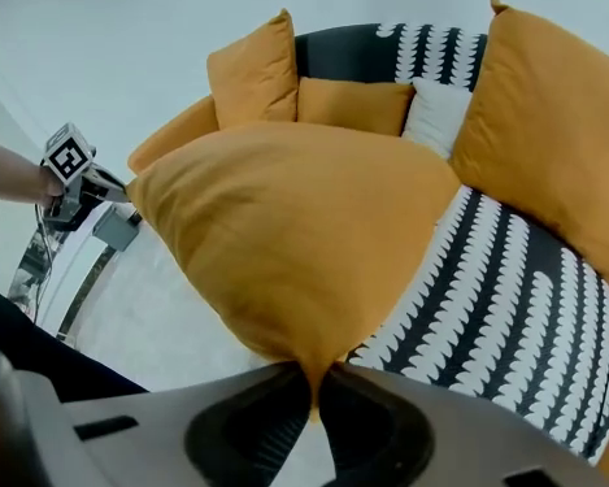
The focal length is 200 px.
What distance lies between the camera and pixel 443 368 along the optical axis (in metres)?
0.182

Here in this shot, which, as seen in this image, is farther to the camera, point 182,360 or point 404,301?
point 182,360

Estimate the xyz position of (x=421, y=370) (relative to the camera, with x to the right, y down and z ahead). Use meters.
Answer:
(0.147, 0.159, 0.192)

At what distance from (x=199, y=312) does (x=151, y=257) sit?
65.5cm

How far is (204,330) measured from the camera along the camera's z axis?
0.722 meters

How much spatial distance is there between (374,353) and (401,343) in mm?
38

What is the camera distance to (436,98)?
1.080 ft

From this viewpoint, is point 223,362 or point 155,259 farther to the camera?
point 155,259

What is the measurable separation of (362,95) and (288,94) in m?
0.229

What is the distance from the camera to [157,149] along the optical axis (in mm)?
717

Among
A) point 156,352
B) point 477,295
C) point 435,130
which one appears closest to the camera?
point 477,295

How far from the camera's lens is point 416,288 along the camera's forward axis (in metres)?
0.242

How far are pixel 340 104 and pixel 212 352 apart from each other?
0.930 metres

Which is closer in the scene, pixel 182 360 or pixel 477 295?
pixel 477 295

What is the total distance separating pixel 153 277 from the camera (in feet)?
3.244

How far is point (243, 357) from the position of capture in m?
0.618

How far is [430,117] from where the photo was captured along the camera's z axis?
0.348m

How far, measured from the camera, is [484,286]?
0.213 m

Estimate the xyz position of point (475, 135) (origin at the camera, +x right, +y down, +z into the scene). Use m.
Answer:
(0.304, -0.204, 0.261)

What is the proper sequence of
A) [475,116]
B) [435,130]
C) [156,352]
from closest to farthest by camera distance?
[475,116], [435,130], [156,352]

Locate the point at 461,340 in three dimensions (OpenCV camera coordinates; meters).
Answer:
(0.202, 0.122, 0.189)

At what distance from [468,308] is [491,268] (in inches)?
3.28

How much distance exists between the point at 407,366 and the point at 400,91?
22.09 inches
